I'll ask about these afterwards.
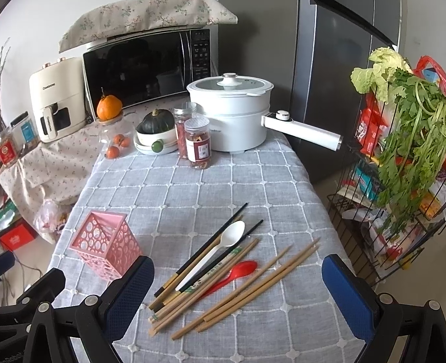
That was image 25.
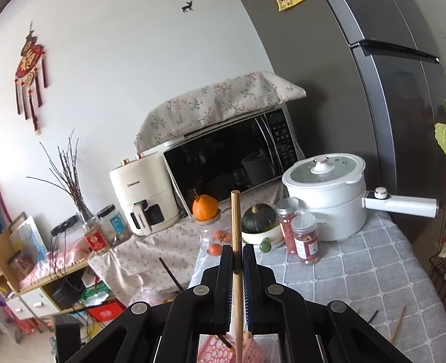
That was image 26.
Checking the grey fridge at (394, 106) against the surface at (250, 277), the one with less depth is the surface at (250, 277).
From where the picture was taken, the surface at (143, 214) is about 65.8 cm away.
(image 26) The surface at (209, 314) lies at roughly 6.4 cm from the camera.
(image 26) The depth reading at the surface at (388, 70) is 37.0 cm.
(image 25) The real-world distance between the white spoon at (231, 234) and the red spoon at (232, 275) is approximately 7.2 cm.
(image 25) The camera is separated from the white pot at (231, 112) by 45.7 cm.
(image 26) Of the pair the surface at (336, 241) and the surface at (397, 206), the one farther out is the surface at (336, 241).
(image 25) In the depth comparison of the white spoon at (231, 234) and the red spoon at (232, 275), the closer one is the red spoon.
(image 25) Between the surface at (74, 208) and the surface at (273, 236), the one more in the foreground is the surface at (273, 236).
